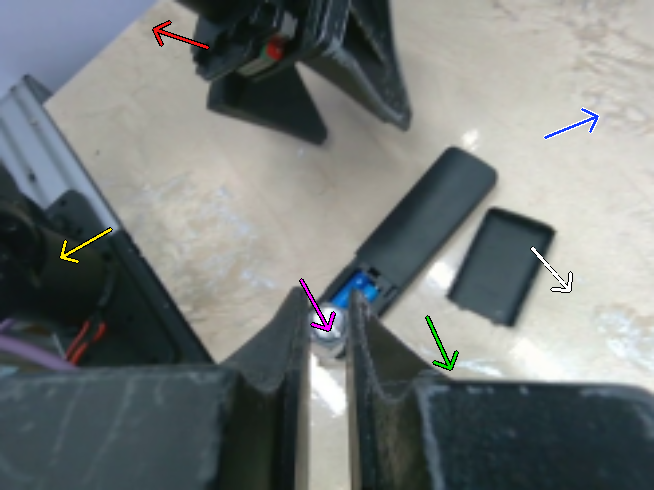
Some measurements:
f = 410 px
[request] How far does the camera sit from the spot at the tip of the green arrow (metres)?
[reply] about 0.227 m
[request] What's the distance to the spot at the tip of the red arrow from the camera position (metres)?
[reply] about 0.428 m
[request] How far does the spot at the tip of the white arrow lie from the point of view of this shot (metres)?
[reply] about 0.223 m
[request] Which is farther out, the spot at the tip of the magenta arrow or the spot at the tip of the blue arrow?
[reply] the spot at the tip of the blue arrow
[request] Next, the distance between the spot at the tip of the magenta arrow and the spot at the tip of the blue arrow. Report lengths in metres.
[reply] about 0.238 m
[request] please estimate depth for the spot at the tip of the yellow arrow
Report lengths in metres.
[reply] about 0.264 m
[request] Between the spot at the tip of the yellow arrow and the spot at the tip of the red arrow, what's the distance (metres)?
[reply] about 0.283 m
